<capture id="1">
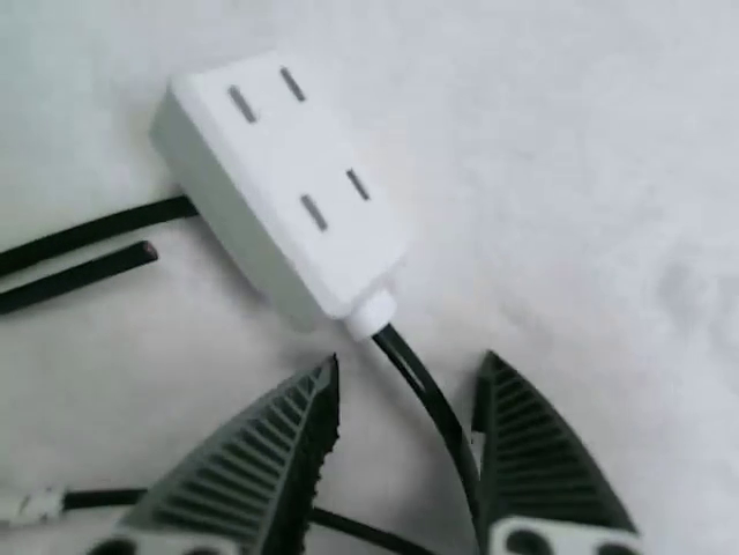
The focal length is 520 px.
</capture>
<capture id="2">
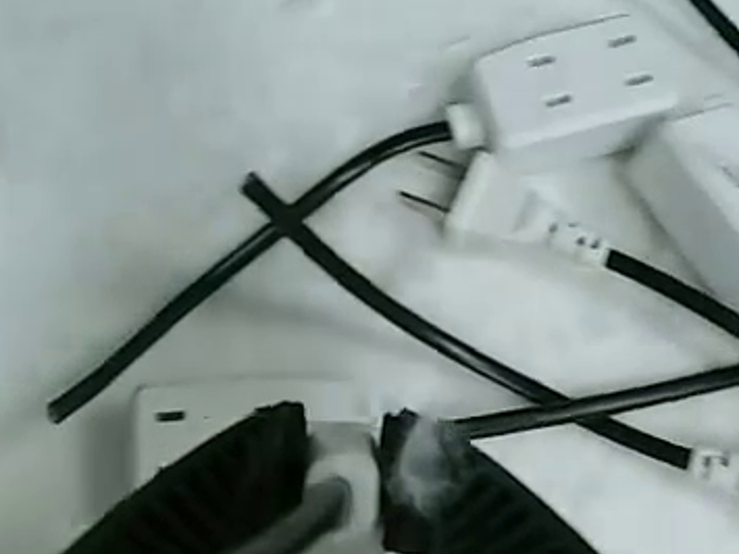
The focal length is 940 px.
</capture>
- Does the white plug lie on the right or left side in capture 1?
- Left.
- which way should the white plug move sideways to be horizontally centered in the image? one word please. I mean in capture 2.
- Left.
